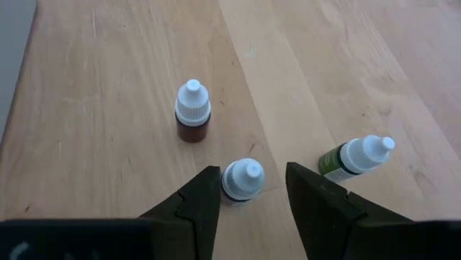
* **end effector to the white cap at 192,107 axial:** 0.6 cm.
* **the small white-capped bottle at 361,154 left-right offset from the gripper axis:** Right 5.3 cm.
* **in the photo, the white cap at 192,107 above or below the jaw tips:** Above.
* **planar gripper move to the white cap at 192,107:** Left 2.8 cm / up 3.0 cm.
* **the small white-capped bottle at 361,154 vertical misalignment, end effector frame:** Up 0.6 cm.
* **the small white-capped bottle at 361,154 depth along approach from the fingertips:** 0.6 cm.
